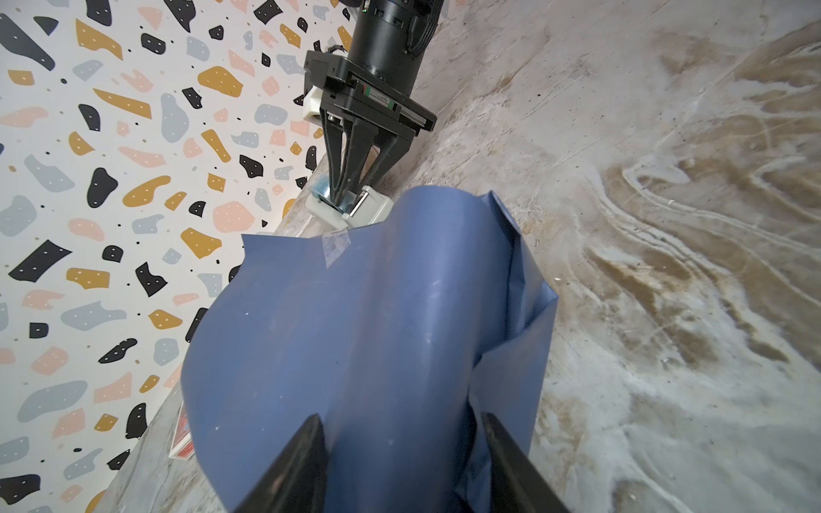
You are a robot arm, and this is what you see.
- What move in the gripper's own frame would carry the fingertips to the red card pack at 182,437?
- Left 21.9 cm, then down 17.8 cm, then forward 12.8 cm
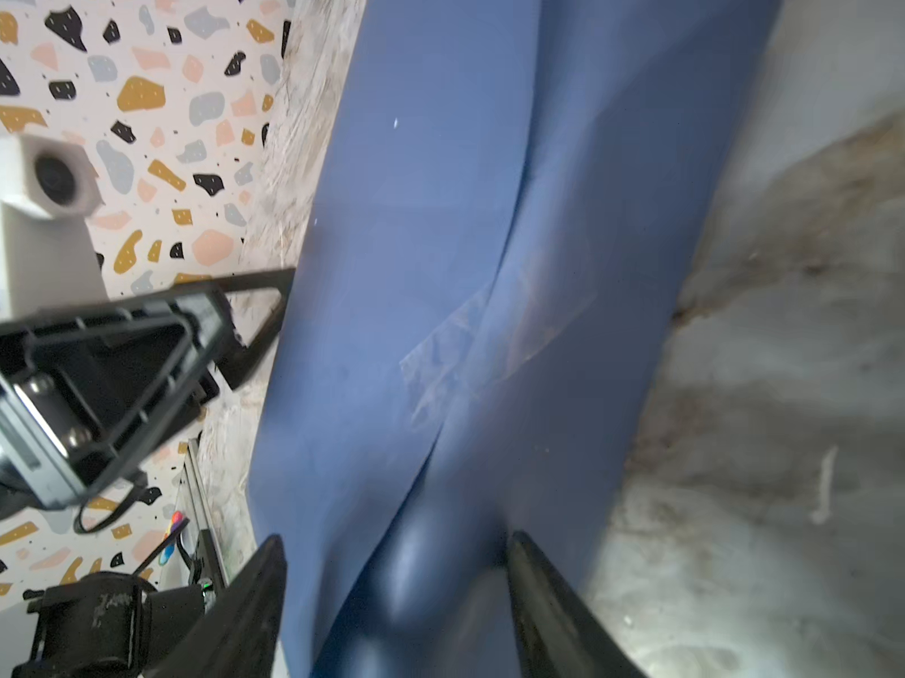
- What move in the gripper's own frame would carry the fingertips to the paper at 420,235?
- Right 0.8 cm, then up 6.4 cm, then forward 4.0 cm
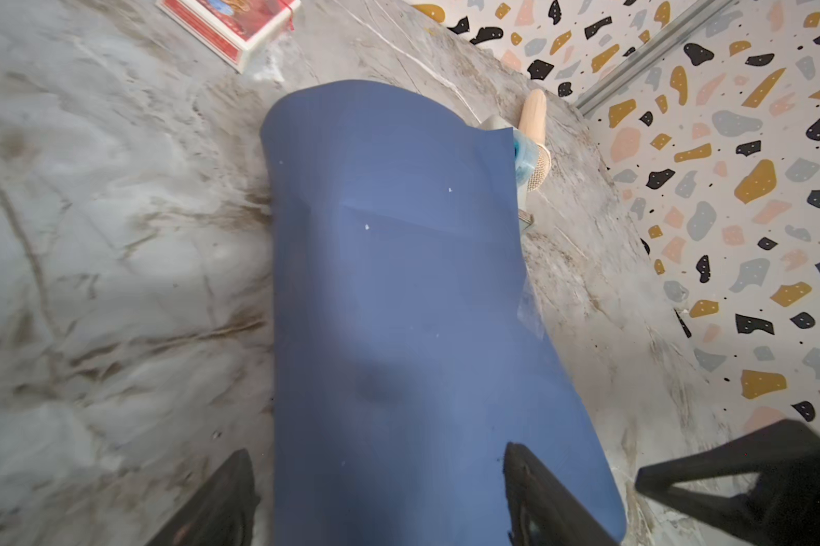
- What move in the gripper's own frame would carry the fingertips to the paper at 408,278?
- Right 1.3 cm, then up 1.9 cm, then forward 7.0 cm
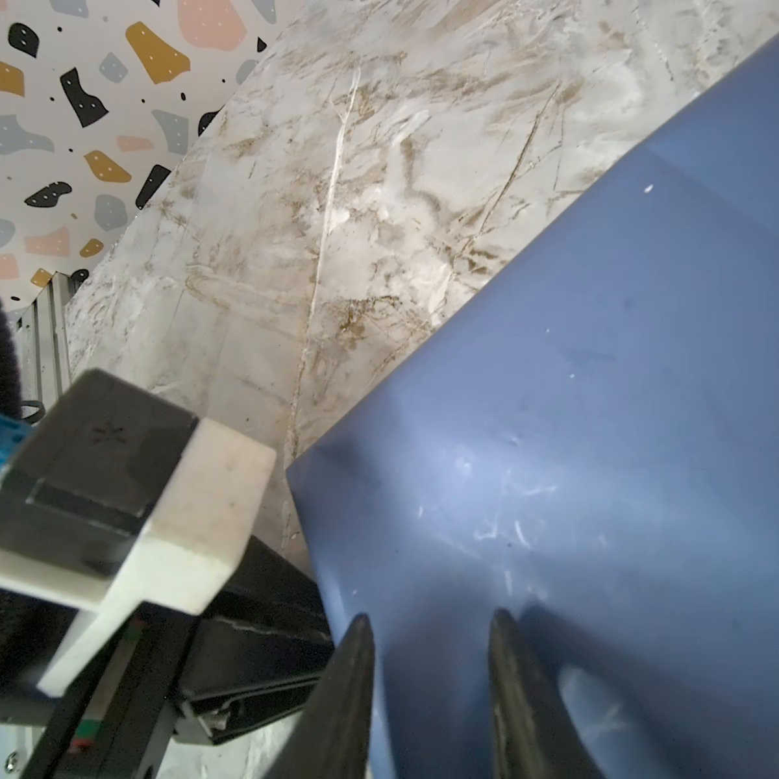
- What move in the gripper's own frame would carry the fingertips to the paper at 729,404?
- Right 6.2 cm, then up 4.4 cm, then forward 1.5 cm
